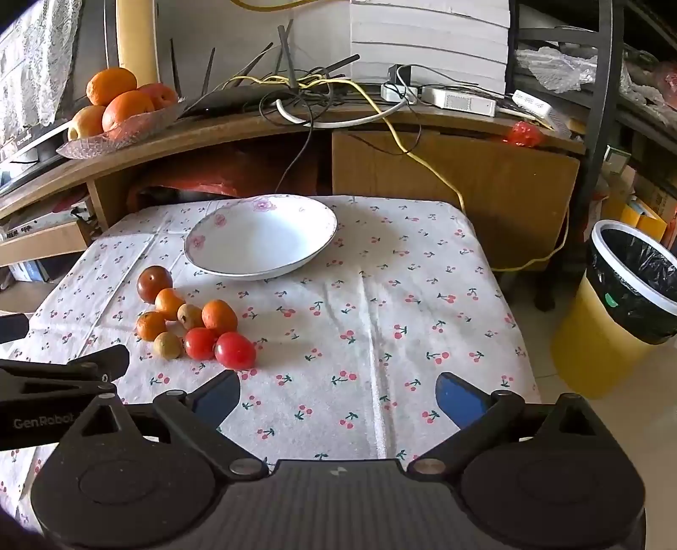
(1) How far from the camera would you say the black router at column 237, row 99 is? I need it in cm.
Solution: That's 43.3 centimetres.
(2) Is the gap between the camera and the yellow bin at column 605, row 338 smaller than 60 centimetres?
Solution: yes
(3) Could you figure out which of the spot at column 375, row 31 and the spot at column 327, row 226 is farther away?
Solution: the spot at column 375, row 31
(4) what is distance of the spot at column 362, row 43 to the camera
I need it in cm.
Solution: Approximately 53.4 centimetres.
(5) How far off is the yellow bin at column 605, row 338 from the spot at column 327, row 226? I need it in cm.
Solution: Best guess: 48.5 centimetres.
